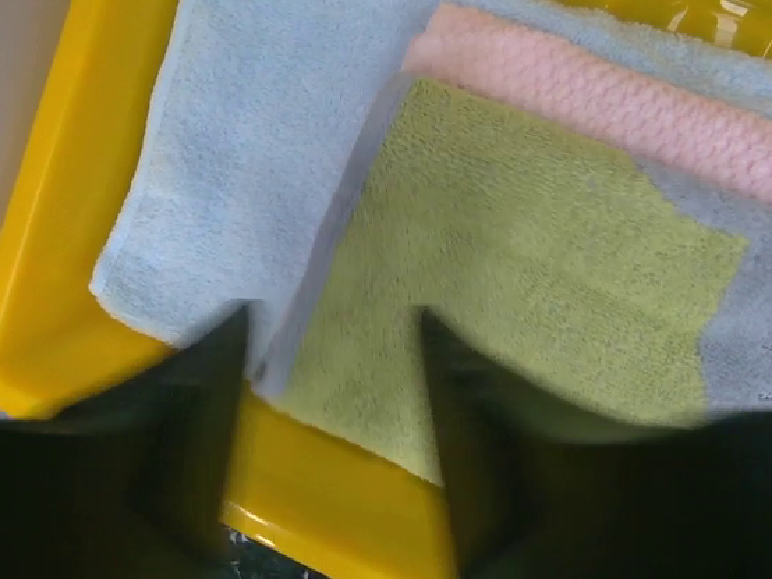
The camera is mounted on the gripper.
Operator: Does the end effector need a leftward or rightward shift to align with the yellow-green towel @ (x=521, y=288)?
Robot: right
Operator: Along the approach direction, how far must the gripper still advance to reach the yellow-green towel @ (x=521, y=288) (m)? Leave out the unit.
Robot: 0.02
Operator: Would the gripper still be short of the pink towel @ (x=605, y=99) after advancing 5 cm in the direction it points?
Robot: yes
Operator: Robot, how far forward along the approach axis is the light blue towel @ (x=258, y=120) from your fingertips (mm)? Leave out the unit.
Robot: 85
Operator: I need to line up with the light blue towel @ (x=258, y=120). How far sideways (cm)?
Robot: left by 3
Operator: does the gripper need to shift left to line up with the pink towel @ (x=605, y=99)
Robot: no
